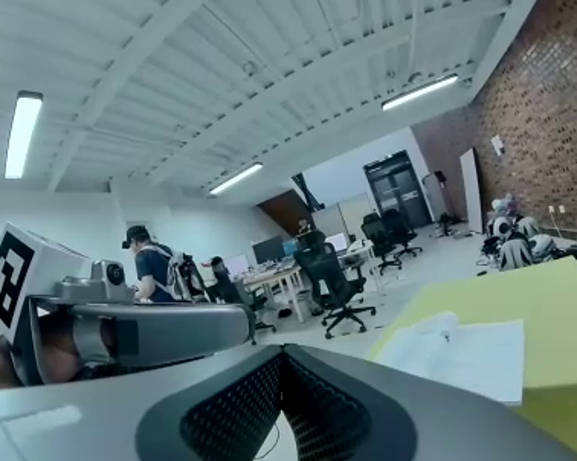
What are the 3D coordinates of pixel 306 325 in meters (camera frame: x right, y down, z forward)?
(0.234, 1.264, 2.913)

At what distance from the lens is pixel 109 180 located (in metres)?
3.096

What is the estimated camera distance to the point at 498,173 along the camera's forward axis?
3.287 m

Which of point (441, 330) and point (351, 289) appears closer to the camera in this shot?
point (441, 330)

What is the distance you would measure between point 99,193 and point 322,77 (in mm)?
3516

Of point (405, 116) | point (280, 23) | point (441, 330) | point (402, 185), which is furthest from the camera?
point (402, 185)

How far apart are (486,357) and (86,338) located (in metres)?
0.592

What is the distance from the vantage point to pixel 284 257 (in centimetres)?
381.9

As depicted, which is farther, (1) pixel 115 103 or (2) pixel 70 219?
(2) pixel 70 219

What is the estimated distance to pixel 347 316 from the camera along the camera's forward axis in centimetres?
246.6

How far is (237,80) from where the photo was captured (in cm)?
223.4

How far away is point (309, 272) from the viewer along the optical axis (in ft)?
7.954

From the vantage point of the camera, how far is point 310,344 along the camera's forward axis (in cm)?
233.3

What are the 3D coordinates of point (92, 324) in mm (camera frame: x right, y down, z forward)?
(-109, 52, 99)

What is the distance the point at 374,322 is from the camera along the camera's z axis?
2.294 m

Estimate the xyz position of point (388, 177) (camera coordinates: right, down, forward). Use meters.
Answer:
(2.564, -1.358, 5.593)

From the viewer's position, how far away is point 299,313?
3.053 metres

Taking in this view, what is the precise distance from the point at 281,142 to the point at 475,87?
3.618m

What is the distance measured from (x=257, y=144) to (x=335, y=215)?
2846 mm

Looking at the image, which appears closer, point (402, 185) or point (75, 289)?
point (75, 289)

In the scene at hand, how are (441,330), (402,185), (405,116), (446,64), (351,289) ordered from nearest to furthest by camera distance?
(441,330)
(351,289)
(446,64)
(405,116)
(402,185)

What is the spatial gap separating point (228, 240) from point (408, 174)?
4763 millimetres

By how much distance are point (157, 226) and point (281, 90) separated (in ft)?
9.196
